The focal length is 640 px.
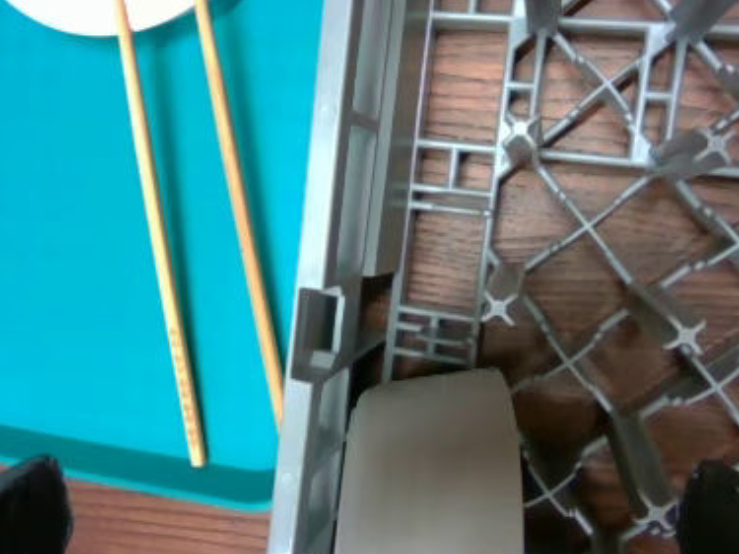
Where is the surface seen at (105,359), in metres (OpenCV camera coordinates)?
(-0.138, 0.043, 0.336)

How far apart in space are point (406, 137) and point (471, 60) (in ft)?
0.165

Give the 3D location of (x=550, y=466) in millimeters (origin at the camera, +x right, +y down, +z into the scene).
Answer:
(76, 79, 270)

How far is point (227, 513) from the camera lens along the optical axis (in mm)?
330

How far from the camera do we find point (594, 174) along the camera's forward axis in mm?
258

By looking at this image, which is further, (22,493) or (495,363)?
(495,363)

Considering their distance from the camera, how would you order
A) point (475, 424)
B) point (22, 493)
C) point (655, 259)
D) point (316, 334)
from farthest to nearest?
1. point (655, 259)
2. point (316, 334)
3. point (475, 424)
4. point (22, 493)

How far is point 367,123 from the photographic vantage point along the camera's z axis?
209 mm

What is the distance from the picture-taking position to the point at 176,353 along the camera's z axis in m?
0.309

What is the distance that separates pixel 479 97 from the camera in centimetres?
26.8

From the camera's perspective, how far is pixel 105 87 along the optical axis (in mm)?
318

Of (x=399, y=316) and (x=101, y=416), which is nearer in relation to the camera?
(x=399, y=316)

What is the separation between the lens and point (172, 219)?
0.316 meters

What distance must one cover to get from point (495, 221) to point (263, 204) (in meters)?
0.109

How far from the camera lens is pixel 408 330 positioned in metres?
0.279

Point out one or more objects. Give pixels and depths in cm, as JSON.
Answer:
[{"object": "white bowl", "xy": [426, 495], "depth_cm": 17.1}]

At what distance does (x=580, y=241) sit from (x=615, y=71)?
0.226ft

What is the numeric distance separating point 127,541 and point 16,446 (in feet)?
0.257
